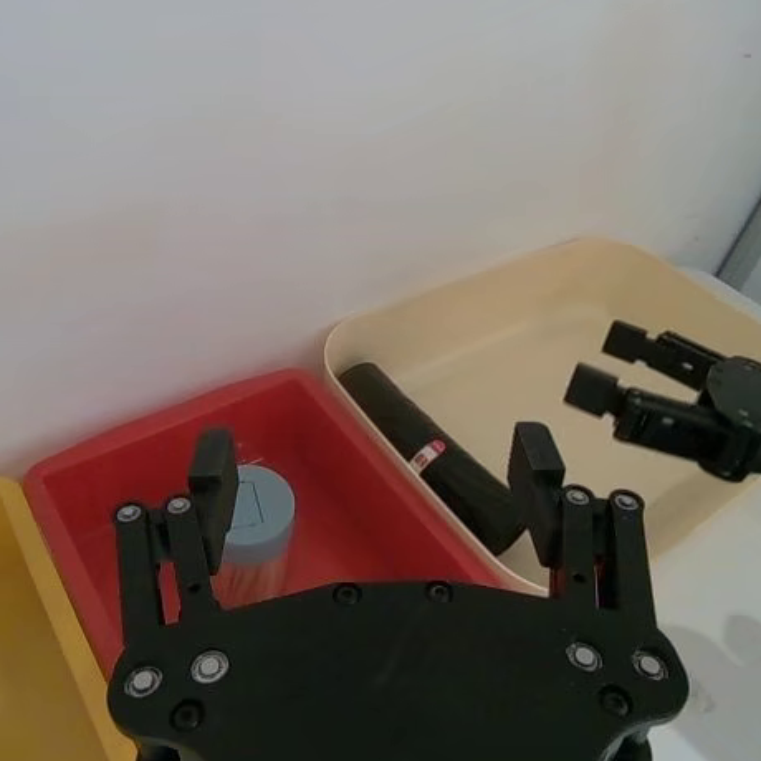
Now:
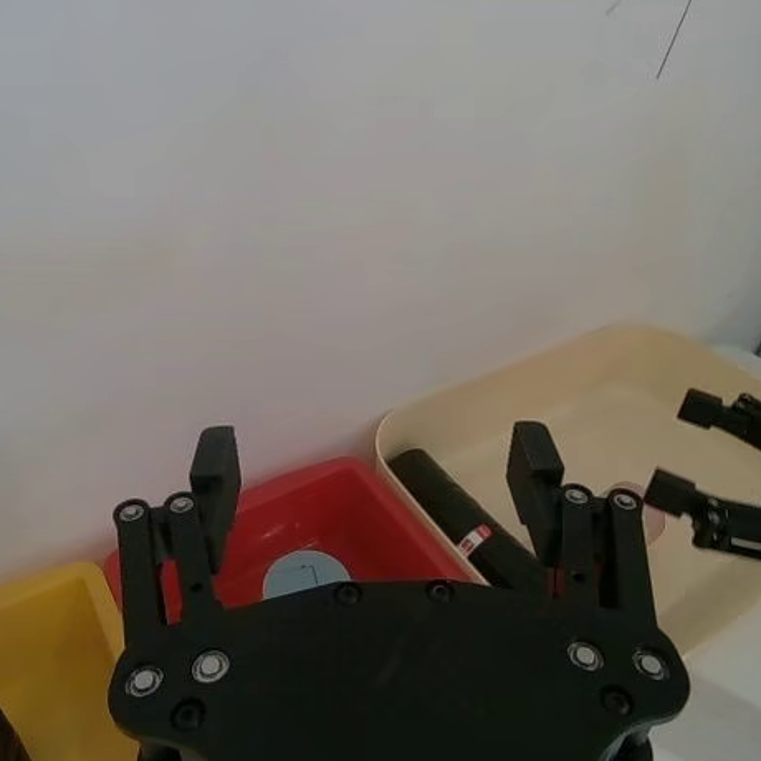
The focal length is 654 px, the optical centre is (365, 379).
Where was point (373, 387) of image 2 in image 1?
[320, 294]
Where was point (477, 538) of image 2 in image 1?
[431, 453]
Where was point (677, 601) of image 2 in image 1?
hidden
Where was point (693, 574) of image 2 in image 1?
[644, 492]
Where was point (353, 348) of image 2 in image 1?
[298, 249]
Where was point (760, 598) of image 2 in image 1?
[709, 514]
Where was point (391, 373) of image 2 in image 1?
[340, 279]
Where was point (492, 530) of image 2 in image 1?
[446, 445]
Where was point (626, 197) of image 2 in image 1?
[597, 95]
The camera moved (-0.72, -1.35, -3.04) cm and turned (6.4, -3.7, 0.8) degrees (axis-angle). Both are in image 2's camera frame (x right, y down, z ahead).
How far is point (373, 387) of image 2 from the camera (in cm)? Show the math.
Match in image 1: (320, 294)
Lens distortion: small
Corrected for the turn = (320, 294) rotated by (-6.4, 3.7, -0.8) degrees = (362, 368)
Shift in y = 368 - 387 = -19 px
Pixels from centre = 368 - 379 = -11 px
Depth = (focal length · move down - pixels from centre · move ahead) / shift = (654 · (-1.35) - (-11) · (-3.04)) / (-19) = (-882.9 - 33.44) / (-19) = -916.34 / (-19) = 48.2 cm
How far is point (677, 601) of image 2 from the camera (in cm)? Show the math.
Match in image 1: hidden, so can't triangulate
Depth ≈ 47.6 cm
